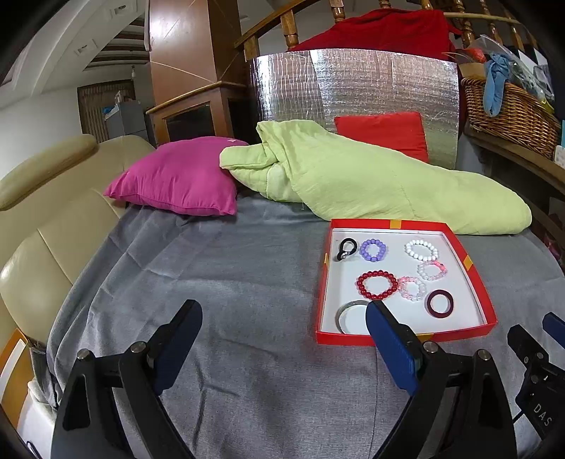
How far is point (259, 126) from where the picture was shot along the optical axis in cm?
49.5

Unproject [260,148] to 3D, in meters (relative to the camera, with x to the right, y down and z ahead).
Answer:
(-0.055, -0.237, 0.508)

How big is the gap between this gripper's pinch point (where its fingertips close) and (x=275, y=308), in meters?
0.188

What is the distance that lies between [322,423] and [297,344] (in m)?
0.110

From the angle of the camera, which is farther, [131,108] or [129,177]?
[131,108]

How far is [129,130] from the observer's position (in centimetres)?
288.5

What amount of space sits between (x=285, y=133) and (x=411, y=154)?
593 millimetres

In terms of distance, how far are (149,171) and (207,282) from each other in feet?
1.179

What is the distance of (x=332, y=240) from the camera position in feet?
1.384

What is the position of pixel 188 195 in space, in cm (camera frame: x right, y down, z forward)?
(-23.9, -12.0, 50.6)

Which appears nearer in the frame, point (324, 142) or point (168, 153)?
point (324, 142)

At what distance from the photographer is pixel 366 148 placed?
1.467ft

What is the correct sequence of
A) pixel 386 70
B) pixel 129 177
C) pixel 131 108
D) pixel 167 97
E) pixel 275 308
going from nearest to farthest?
1. pixel 275 308
2. pixel 129 177
3. pixel 386 70
4. pixel 167 97
5. pixel 131 108

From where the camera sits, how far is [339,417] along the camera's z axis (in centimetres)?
16.7

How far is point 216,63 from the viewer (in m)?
0.653

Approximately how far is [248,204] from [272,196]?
0.085 meters

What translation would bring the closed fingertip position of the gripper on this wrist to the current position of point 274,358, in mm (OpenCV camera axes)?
(-9, 108, 108)

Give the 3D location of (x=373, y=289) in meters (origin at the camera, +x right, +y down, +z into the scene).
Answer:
(0.138, 0.071, 0.304)

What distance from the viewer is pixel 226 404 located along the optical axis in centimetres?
19.3

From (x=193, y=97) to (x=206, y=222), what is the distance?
0.618m

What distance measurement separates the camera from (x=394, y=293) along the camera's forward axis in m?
0.289

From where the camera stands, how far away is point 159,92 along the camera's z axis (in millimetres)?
740

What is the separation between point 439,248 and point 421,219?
0.088 metres

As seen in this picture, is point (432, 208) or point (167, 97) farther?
point (167, 97)

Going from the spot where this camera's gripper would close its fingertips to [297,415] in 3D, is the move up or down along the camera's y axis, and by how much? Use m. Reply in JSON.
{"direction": "down", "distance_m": 0.149}

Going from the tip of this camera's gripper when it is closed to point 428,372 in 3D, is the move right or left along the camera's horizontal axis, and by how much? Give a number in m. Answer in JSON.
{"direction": "right", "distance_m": 0.051}

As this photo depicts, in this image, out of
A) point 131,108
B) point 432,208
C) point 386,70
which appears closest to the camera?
point 432,208
